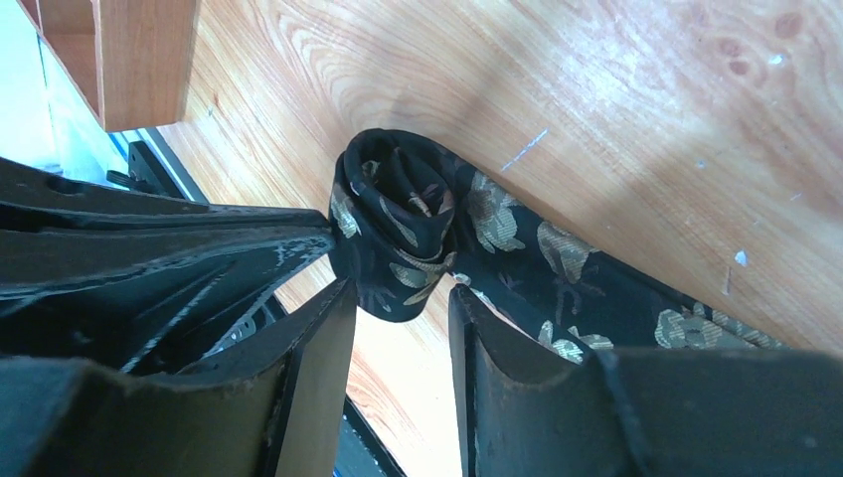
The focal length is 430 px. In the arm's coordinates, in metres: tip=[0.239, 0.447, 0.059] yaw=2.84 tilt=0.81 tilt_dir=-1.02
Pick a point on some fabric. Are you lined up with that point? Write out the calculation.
Fabric: pixel (428, 223)
Going straight down, the gripper lands at: (400, 287)
Gap right in the image ≈ 0.007 m
Gap up in the image ≈ 0.024 m
Image right, in the arm's axes = (cos(yaw), sin(yaw)) = (cos(2.84), sin(2.84)) = (-0.955, 0.297)
Image up, in the arm's axes = (-sin(yaw), cos(yaw)) = (-0.297, -0.955)
Move = gap right · image right + gap up · image up = 0.007 · (-0.955, 0.297) + 0.024 · (-0.297, -0.955) = (-0.014, -0.021) m
Goal = tip + move = (0.239, 0.447) + (-0.014, -0.021) = (0.225, 0.426) m
Length of the move = √((-0.014)² + (-0.021)²) = 0.025 m
Lined up (within 0.02 m)? 0.025 ≥ 0.02, so no
